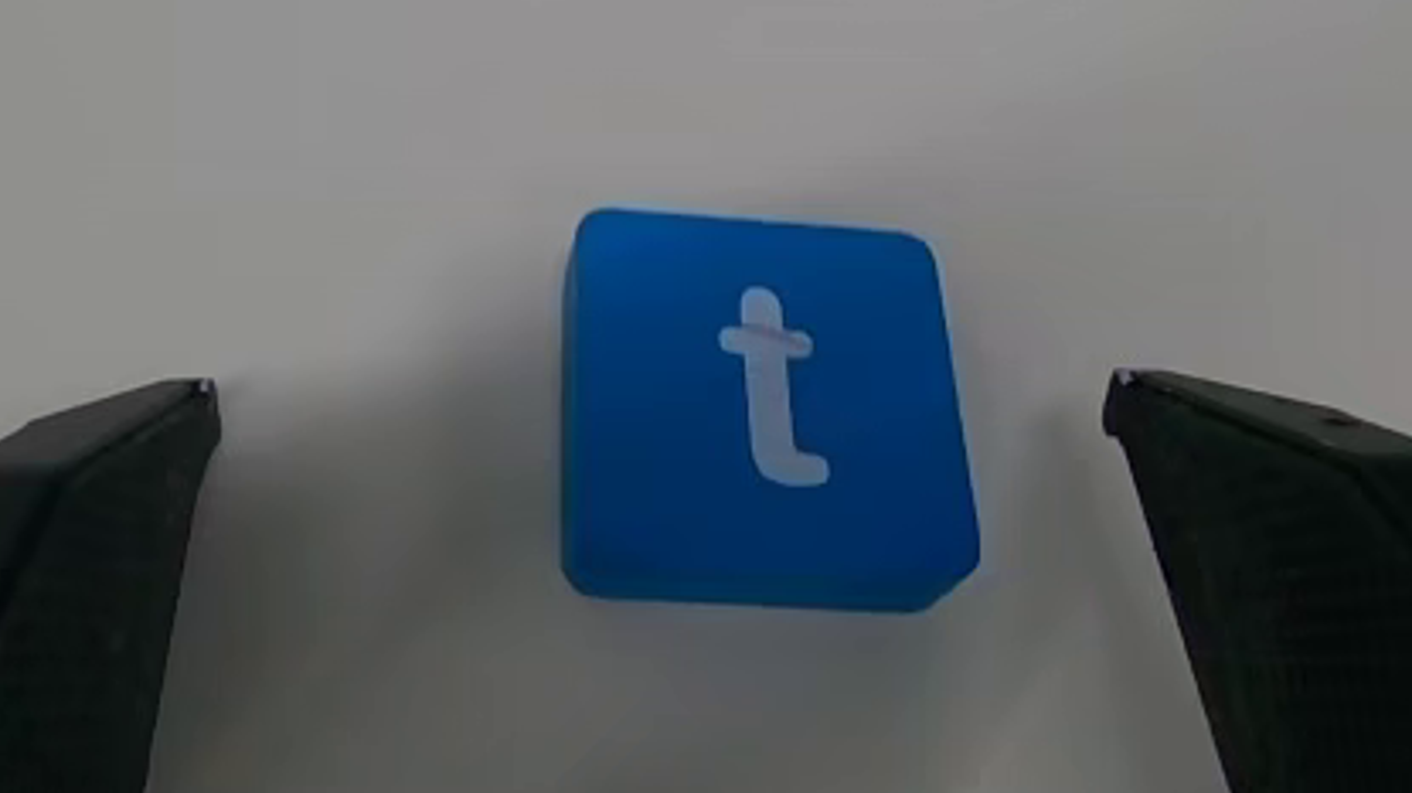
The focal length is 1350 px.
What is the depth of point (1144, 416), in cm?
9.7
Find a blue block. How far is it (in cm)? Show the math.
Pixel: (760, 433)
Opposite edges: (566, 401), (961, 421)
Span in pixels = √((961 - 566)² + (421 - 401)²) = 396 px
Real span ≈ 3.3 cm
Depth = focal length × real span / span in pixels = 1350 × 3.3 / 396 = 11.2 cm
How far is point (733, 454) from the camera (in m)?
0.107
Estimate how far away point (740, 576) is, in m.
0.102
